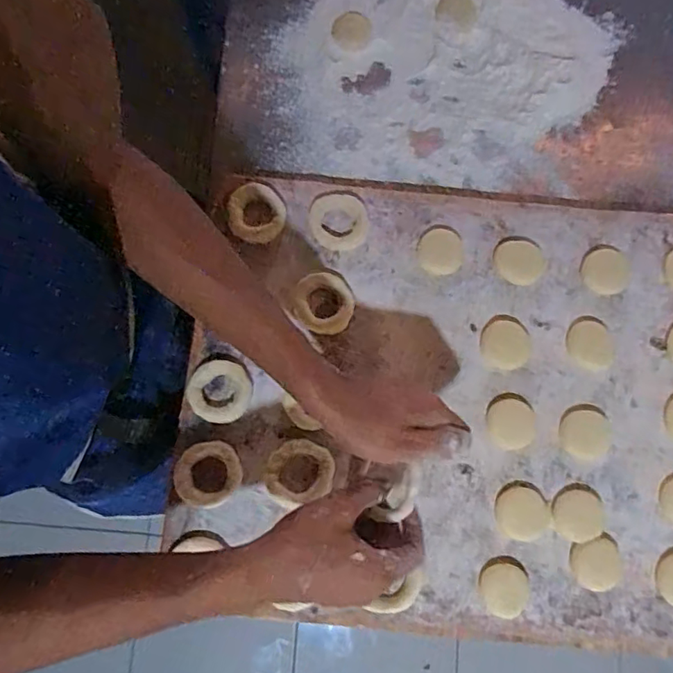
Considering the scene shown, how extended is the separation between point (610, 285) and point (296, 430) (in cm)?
34.2

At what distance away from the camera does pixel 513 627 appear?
0.482 m

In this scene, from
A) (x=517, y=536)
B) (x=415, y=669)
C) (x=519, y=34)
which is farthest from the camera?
(x=415, y=669)

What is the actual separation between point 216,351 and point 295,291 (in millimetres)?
96

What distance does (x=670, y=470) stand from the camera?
0.505 meters

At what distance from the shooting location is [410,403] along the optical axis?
0.410 m

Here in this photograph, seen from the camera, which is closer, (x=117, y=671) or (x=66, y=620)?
(x=66, y=620)

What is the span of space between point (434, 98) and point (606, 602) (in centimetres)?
53.6

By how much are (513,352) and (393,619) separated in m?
0.269

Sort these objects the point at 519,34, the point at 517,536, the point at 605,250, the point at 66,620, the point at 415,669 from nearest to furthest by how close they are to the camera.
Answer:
the point at 66,620, the point at 517,536, the point at 605,250, the point at 519,34, the point at 415,669

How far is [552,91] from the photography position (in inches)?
23.33

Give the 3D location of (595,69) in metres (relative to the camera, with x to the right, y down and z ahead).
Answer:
(0.289, -0.298, 0.601)

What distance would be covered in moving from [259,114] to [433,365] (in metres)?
0.340

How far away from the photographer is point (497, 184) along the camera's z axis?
582mm

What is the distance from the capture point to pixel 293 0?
637mm

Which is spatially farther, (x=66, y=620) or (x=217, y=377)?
(x=217, y=377)

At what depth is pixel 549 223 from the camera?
55.2 cm

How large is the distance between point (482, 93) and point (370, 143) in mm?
138

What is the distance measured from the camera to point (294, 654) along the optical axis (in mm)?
1322

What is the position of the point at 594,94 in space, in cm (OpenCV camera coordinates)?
(28.8, -27.1, 60.1)

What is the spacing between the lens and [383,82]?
0.610m

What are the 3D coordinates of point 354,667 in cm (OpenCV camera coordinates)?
(4.3, 79.5, 130.4)

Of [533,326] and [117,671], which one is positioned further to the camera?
[117,671]
